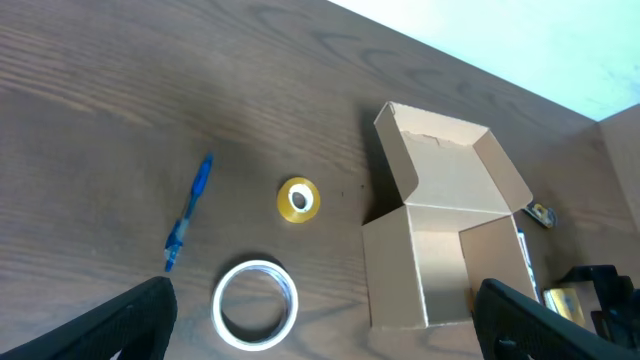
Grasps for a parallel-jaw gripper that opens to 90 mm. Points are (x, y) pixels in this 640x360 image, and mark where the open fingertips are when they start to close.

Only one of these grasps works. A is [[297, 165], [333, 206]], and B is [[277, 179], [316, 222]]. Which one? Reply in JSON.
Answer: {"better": "B", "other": "slips"}

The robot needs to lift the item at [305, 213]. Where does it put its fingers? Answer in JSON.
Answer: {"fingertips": [[278, 179], [316, 223]]}

